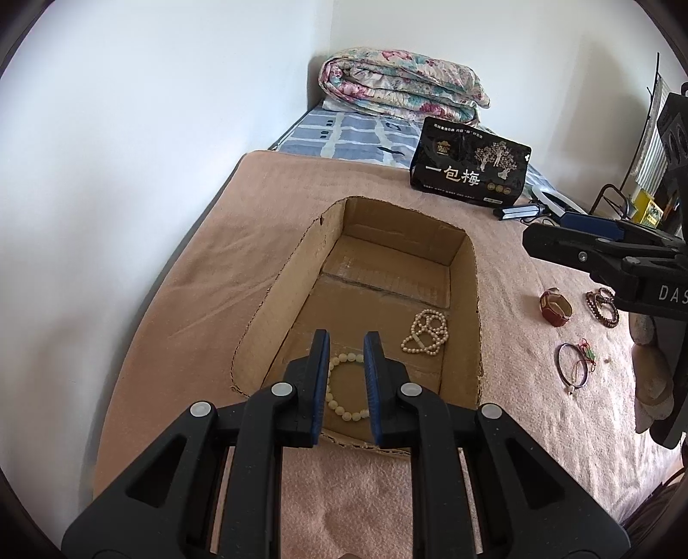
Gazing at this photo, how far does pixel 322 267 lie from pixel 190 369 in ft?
0.61

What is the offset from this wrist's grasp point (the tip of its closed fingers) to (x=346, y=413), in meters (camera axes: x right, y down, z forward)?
(0.002, 0.082, 0.064)

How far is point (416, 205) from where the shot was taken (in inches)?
17.60

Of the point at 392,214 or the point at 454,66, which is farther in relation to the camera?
the point at 454,66

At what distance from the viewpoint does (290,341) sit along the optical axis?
9.47 inches

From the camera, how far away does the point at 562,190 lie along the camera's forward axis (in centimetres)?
152.3

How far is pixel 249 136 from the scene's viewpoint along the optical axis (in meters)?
0.51

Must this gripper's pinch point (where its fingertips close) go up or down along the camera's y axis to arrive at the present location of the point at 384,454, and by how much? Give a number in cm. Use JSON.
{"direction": "down", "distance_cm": 11.8}

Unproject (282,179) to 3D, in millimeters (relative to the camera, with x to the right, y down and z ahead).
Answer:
(-114, -167, 459)

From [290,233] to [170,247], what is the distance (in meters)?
0.17

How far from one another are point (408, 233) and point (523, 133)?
1.73 m

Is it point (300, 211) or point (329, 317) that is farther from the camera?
point (300, 211)

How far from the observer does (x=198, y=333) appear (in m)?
0.23

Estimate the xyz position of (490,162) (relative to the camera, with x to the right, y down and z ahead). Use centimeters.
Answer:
(28.2, -20.9, 42.5)

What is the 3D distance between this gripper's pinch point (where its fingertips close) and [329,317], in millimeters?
137

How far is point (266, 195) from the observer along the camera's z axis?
41.9 cm

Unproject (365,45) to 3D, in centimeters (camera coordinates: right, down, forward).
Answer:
(11.7, -125.8, 108.2)

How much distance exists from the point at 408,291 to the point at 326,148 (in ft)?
1.58

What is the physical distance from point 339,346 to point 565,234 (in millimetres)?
206

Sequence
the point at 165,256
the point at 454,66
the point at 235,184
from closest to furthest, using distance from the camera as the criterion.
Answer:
the point at 165,256
the point at 235,184
the point at 454,66

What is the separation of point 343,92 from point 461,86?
1.616 feet

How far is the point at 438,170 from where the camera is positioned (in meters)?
0.45

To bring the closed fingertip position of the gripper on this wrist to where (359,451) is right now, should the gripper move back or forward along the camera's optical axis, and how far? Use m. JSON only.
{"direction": "forward", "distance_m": 0.051}

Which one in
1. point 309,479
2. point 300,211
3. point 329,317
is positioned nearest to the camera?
point 309,479

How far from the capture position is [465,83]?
2.631 ft

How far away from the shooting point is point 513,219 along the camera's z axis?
470mm
